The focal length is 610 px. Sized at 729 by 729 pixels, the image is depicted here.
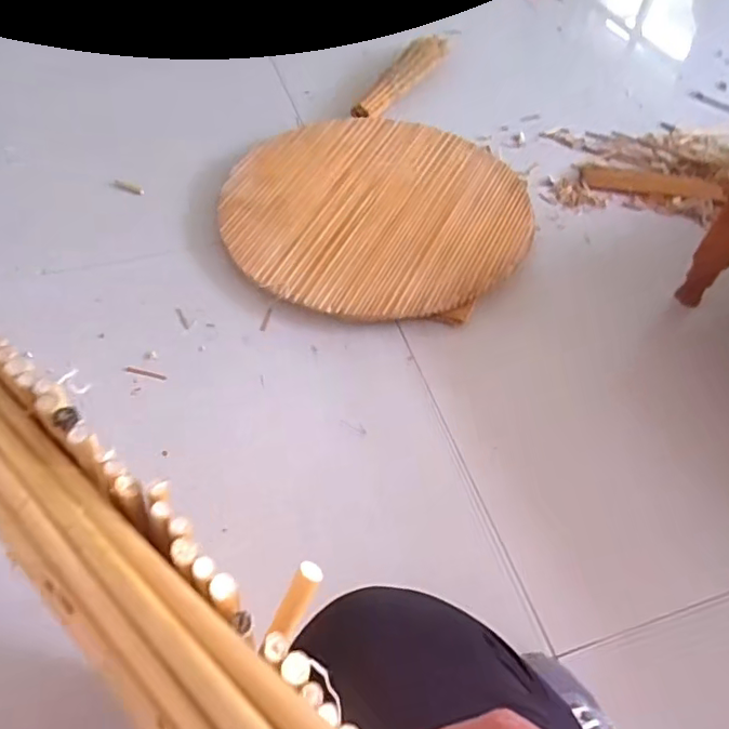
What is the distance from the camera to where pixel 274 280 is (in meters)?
1.02

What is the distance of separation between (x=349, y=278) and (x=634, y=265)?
0.52 metres

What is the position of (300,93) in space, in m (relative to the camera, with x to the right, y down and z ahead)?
(-0.147, -0.620, 1.406)

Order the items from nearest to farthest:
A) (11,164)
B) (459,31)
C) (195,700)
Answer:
(195,700), (11,164), (459,31)

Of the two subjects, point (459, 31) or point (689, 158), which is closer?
point (689, 158)

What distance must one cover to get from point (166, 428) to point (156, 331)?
0.655 feet

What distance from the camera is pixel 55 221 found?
3.952ft

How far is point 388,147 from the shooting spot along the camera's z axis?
125.8 centimetres

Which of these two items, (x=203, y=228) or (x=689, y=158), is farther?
(x=689, y=158)

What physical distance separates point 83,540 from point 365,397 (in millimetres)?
741

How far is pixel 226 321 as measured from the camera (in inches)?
39.07

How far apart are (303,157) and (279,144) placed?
58 millimetres

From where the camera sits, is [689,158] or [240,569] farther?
[689,158]

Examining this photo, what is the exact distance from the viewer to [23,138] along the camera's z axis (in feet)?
4.30

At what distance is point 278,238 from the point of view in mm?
1081

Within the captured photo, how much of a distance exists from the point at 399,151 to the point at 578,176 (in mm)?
366

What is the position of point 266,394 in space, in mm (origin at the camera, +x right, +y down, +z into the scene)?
(-147, 45, 924)

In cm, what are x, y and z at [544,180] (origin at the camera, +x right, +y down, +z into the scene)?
(36.4, -37.2, 124.1)

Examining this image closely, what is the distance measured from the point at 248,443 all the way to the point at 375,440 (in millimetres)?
180

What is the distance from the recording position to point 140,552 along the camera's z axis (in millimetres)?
184

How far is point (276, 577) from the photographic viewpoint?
0.71 meters

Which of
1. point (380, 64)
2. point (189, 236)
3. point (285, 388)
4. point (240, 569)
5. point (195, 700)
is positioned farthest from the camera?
point (380, 64)

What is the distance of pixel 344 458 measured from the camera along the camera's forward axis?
0.84 m
